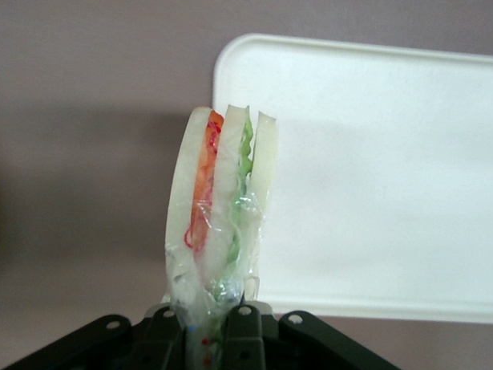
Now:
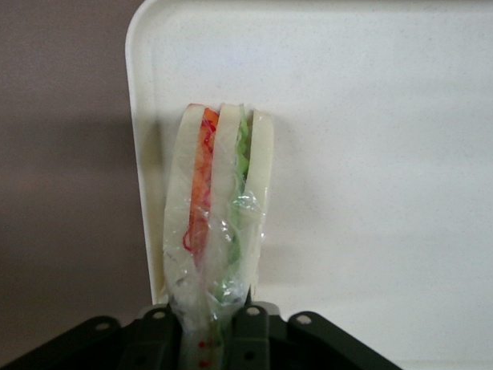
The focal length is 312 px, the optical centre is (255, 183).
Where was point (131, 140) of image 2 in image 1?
hidden
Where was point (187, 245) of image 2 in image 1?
moved
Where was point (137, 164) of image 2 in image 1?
hidden
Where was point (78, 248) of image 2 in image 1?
[161, 199]
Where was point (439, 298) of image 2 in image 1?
[401, 251]
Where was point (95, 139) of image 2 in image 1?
[184, 126]
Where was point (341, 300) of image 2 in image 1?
[335, 248]
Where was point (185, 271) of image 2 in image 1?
moved
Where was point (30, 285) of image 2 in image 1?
[123, 223]
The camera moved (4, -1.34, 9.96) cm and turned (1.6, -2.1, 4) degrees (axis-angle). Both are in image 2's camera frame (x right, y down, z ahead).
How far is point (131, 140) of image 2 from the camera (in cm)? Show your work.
In image 1: hidden, so can't triangulate
Depth ≈ 19.0 cm
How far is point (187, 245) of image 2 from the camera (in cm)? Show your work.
In image 1: it moved, so can't triangulate
Depth ≈ 12.2 cm
